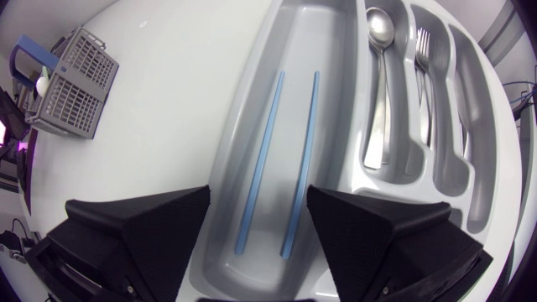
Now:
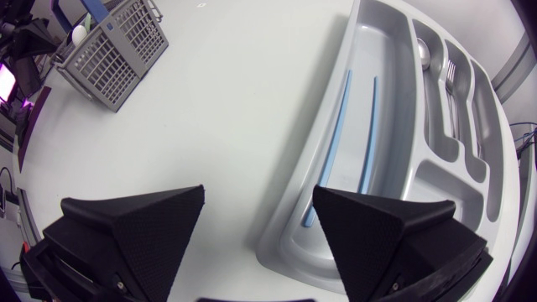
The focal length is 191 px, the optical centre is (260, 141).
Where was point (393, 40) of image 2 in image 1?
[345, 16]
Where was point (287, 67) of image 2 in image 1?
[212, 85]
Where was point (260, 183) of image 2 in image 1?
hidden
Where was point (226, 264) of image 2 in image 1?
[185, 282]
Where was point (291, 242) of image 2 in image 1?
[227, 266]
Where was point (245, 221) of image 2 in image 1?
hidden
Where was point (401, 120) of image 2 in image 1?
[340, 131]
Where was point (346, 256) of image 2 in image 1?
on the gripper
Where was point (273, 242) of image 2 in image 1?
[199, 273]
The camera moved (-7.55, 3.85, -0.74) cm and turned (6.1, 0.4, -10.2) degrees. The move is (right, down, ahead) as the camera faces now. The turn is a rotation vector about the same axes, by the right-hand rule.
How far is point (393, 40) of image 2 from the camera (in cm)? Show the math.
In image 1: (345, 16)
Lens distortion: too large to triangulate
Depth by eye ~ 21.3 cm
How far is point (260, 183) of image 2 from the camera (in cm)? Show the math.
In image 1: hidden, so can't triangulate
Depth by eye ~ 16.3 cm
